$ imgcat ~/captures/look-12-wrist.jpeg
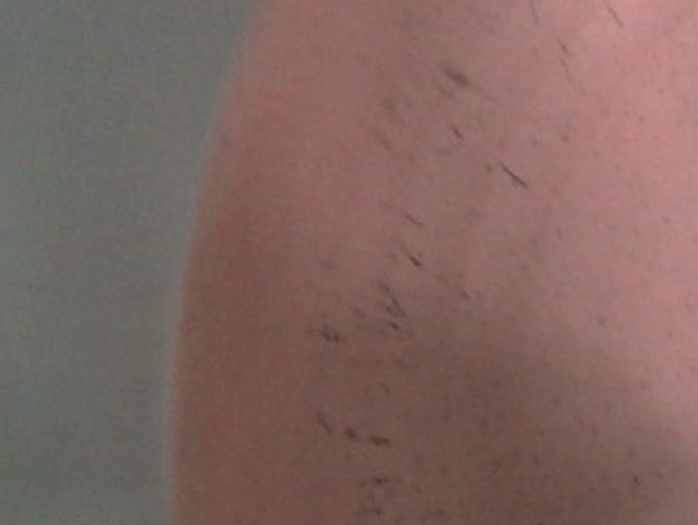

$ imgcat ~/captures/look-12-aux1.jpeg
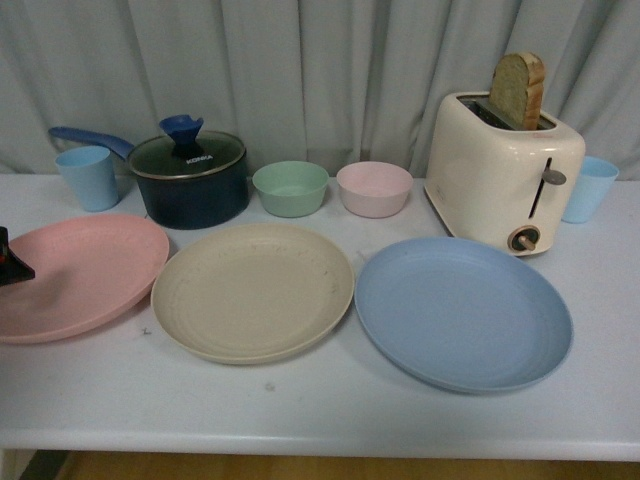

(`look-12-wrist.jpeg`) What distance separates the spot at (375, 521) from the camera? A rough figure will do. 4 inches
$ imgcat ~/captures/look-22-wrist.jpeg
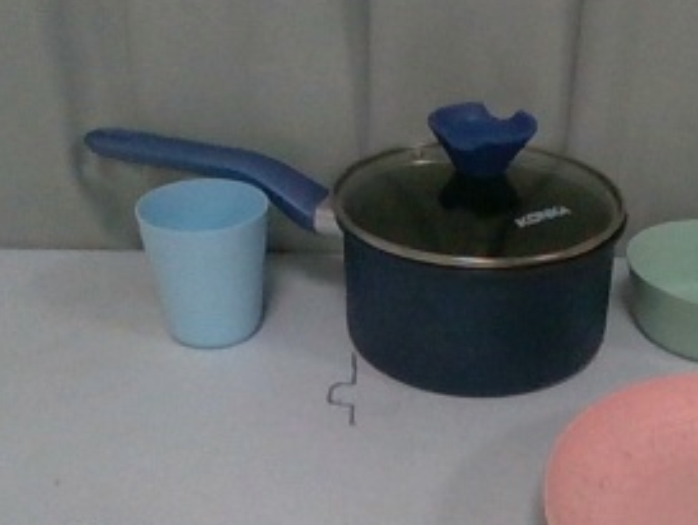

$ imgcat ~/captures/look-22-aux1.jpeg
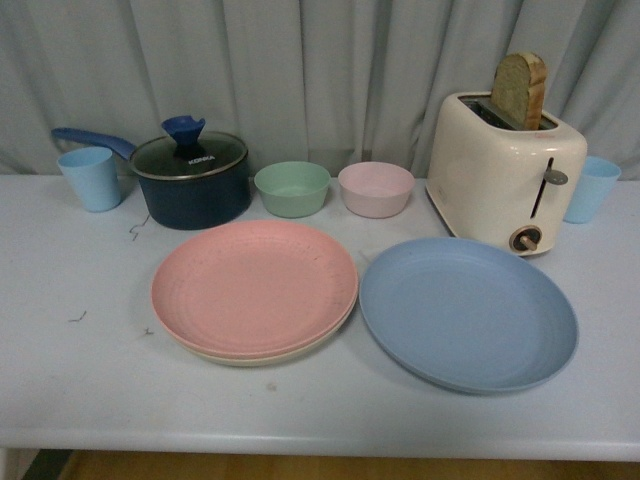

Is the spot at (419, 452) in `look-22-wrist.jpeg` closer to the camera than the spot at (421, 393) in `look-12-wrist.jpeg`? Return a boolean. False
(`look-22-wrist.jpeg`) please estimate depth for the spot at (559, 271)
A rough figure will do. 21 inches
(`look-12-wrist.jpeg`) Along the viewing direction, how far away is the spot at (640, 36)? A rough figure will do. 5 inches
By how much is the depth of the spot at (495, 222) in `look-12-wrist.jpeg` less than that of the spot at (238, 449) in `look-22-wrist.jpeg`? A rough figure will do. 16 inches
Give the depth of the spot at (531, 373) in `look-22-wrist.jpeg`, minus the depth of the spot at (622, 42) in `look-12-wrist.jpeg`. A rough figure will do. 17 inches
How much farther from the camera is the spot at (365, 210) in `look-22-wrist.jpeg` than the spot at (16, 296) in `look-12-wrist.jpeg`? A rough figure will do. 18 inches
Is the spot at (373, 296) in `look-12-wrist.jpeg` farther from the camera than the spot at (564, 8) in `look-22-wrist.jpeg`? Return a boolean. False
